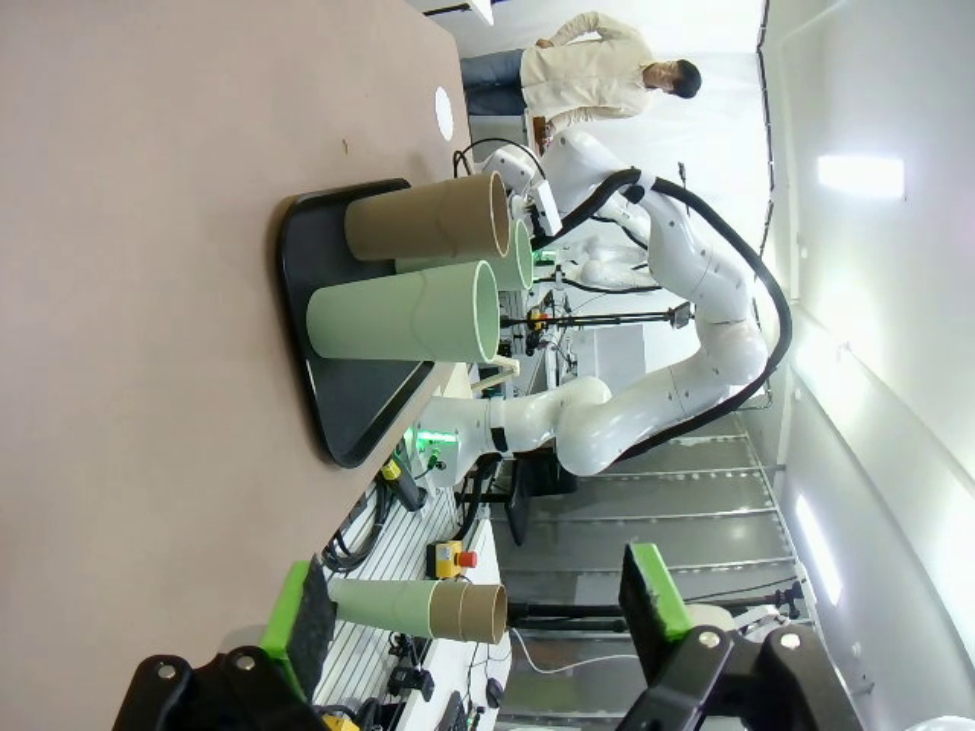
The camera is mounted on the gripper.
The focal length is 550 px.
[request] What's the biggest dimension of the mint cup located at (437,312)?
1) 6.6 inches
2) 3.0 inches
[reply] 1) 6.6 inches
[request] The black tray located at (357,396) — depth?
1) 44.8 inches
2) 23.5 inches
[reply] 2) 23.5 inches
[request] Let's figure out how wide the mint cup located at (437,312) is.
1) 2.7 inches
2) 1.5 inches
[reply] 1) 2.7 inches
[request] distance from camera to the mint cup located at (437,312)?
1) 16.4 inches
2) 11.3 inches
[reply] 1) 16.4 inches
